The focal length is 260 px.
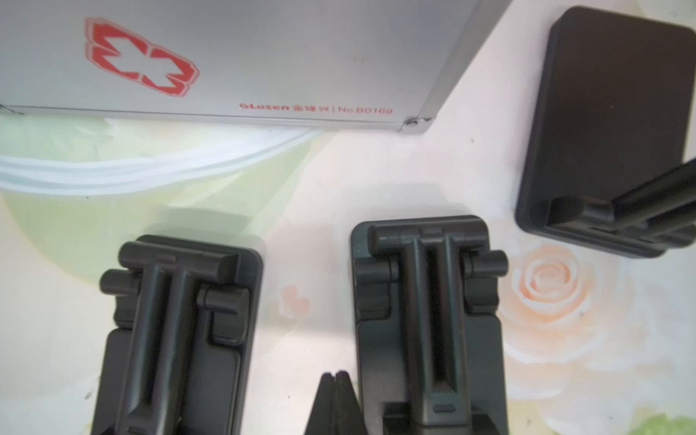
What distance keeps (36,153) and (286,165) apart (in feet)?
0.497

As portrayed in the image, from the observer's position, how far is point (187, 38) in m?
0.082

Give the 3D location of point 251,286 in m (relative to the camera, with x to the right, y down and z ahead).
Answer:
(-0.051, 0.034, 0.132)

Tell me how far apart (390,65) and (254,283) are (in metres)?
0.111

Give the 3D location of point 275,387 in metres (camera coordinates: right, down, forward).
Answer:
(-0.040, 0.087, 0.135)

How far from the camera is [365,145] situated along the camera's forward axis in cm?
15.0

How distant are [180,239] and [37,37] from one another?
0.088 m

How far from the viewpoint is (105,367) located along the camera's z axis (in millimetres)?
121

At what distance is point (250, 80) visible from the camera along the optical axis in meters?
0.102

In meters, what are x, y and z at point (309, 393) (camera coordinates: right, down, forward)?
(-0.021, 0.089, 0.135)

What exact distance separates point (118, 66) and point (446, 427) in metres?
0.181

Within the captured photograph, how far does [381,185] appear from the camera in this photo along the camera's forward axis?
0.148 metres

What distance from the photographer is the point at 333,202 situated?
14.7 cm

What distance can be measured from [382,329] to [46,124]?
22.3 cm

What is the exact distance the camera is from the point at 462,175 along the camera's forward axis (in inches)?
5.91

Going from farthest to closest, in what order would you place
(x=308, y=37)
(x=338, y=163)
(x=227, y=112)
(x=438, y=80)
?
(x=338, y=163)
(x=227, y=112)
(x=438, y=80)
(x=308, y=37)

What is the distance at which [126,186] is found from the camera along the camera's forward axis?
14.6 cm

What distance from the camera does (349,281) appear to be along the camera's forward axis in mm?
142

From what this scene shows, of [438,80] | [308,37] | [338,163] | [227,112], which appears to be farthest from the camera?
[338,163]

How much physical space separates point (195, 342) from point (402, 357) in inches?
3.94

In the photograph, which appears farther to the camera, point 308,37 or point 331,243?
point 331,243

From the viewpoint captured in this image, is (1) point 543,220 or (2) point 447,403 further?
(1) point 543,220

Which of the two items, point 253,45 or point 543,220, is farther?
point 543,220
